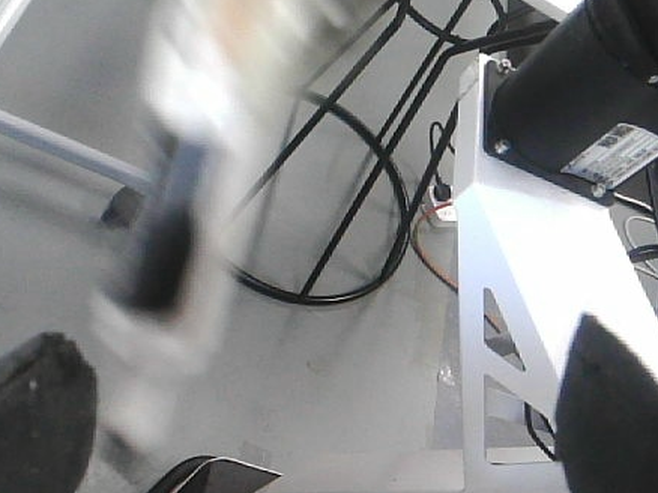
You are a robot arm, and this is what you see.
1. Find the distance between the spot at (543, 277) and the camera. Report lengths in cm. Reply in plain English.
From the viewpoint of this photo, the spot at (543, 277) is 43.3 cm away.
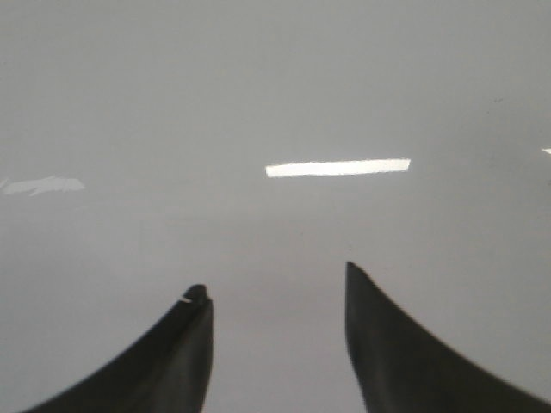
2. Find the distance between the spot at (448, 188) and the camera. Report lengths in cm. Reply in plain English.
From the viewpoint of this photo, the spot at (448, 188) is 37.3 cm away.
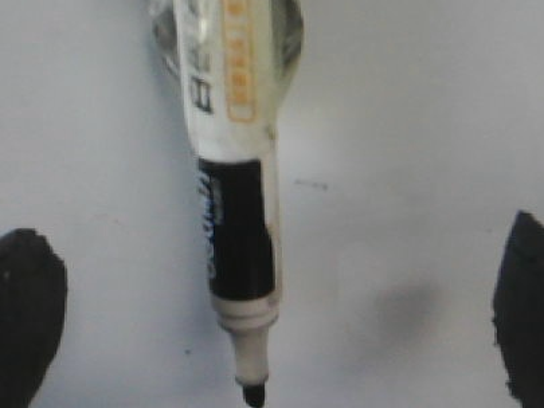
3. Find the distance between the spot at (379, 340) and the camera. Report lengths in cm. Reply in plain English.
From the viewpoint of this photo, the spot at (379, 340) is 16.9 cm away.
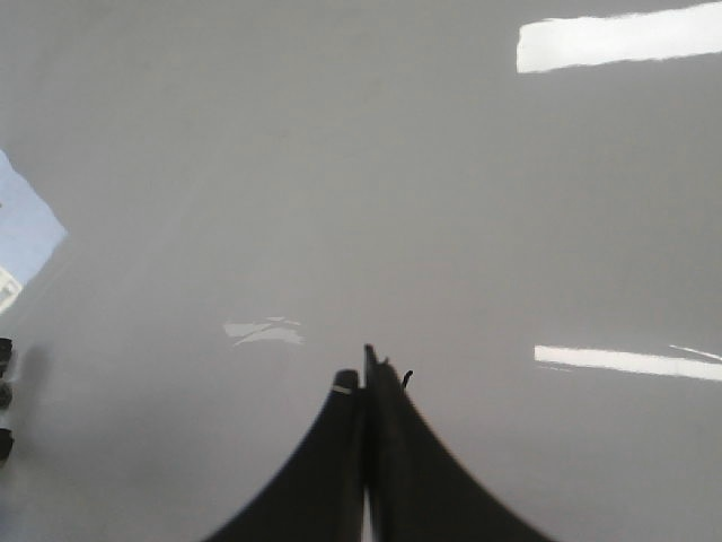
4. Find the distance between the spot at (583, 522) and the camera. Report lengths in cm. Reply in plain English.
From the viewpoint of this photo, the spot at (583, 522) is 38.3 cm away.
